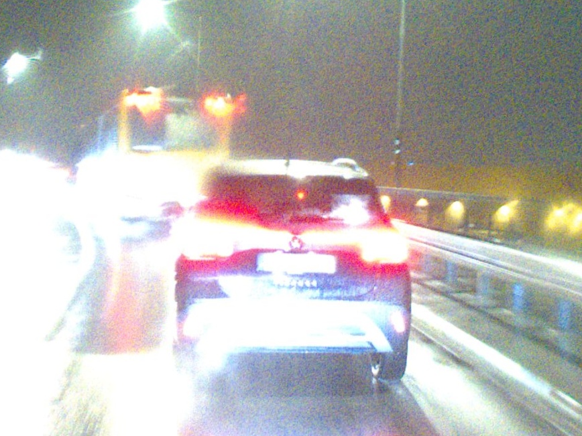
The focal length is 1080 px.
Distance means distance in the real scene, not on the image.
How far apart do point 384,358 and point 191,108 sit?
55.8 feet

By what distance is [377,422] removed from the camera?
6769 millimetres

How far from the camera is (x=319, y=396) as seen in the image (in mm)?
6919

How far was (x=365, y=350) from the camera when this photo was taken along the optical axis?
679cm

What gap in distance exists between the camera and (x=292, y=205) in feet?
22.4

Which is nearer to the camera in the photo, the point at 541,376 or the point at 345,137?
the point at 345,137

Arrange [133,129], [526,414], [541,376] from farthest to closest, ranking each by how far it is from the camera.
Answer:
[133,129] → [541,376] → [526,414]

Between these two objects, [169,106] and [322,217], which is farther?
[169,106]

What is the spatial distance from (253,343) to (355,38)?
1.92m

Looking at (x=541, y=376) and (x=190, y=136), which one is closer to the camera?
(x=541, y=376)

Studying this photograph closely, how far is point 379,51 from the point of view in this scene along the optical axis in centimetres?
680

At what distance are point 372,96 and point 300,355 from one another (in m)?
1.63

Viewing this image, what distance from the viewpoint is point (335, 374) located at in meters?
6.82

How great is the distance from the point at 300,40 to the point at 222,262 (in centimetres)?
143

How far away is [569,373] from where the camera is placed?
7.82 meters

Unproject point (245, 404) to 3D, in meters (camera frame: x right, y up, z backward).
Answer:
(-0.28, -1.08, -6.69)

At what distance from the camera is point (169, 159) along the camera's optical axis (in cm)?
2326

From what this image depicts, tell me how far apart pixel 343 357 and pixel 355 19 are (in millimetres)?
2056

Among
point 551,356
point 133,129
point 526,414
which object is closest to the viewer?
point 526,414

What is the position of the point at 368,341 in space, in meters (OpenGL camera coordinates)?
(0.48, -0.73, -6.80)

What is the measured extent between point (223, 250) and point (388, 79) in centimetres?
147

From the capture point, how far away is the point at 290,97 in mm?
6734

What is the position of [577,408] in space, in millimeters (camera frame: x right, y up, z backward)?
(1825, -1159, -6957)
